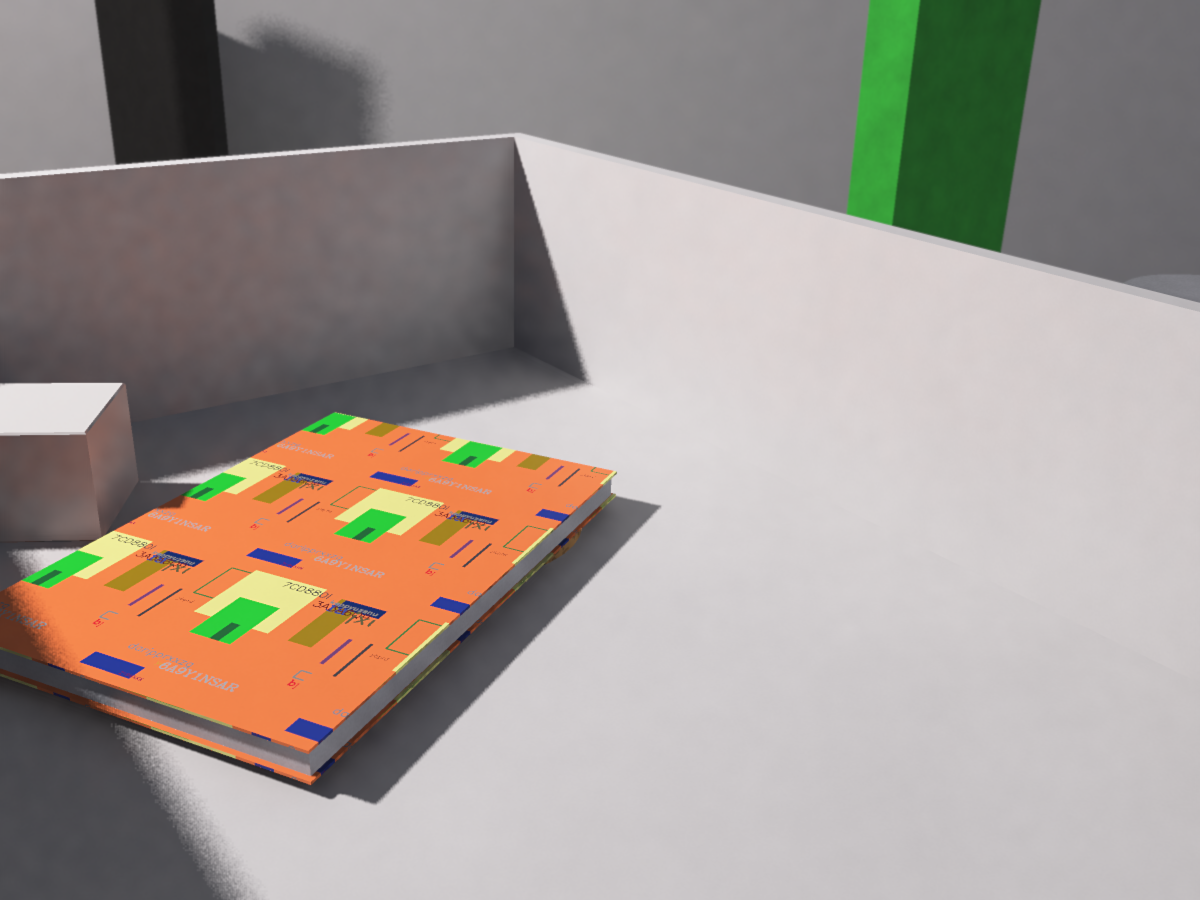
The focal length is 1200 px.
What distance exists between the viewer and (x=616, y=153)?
3.653 metres

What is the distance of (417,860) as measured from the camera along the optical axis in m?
0.303

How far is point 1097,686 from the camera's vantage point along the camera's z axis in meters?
0.383

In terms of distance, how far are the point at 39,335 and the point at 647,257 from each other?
0.274 m

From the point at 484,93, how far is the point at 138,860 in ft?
11.209

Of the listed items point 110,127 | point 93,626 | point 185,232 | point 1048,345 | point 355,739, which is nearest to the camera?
point 355,739

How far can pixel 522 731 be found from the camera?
353 mm

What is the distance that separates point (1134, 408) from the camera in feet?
1.262

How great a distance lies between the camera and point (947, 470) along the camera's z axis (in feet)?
1.480

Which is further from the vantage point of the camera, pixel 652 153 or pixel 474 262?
pixel 652 153

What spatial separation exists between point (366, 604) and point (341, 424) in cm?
15.8

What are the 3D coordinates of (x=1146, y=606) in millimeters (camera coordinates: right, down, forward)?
(180, 52, 396)

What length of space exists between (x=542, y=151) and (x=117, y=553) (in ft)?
1.018

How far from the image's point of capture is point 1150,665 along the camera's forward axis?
396mm

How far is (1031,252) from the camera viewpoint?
4.045 metres

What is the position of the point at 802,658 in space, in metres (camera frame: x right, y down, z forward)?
(0.066, 0.068, 0.394)

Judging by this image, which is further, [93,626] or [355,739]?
[93,626]

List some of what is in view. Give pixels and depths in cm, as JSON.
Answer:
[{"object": "book", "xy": [296, 588], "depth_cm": 39.6}]
